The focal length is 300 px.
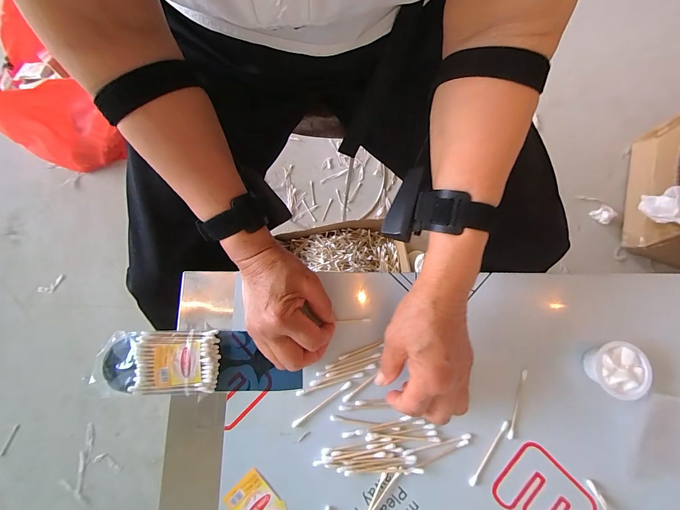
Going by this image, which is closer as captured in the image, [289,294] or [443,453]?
[289,294]

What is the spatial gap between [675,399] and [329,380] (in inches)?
14.57

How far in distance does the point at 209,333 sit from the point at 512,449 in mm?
335

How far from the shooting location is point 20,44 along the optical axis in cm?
75.1

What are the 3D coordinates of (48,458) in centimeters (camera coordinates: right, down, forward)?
(-70.2, 49.0, 71.2)

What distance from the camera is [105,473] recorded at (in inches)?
27.27

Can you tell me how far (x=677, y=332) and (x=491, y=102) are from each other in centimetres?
35.5

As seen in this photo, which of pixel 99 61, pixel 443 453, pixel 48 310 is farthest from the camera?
pixel 48 310

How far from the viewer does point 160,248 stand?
1.079 feet

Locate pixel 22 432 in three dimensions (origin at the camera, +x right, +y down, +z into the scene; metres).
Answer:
(-0.759, 0.425, 0.708)

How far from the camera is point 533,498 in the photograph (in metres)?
0.296

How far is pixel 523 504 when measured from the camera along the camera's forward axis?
29.5 cm

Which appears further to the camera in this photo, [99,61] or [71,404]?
[71,404]

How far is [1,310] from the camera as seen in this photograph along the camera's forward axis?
0.802 metres

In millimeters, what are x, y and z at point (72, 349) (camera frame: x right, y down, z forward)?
(-668, 235, 739)

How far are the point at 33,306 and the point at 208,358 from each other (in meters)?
0.757

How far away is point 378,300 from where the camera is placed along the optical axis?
1.091 feet

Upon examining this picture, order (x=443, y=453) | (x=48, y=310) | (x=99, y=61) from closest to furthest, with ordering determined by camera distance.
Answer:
(x=99, y=61)
(x=443, y=453)
(x=48, y=310)

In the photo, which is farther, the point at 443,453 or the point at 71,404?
the point at 71,404

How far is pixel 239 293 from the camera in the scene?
32.4cm

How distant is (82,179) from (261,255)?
0.839m

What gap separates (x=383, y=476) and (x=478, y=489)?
0.315 ft

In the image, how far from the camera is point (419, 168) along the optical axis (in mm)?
281
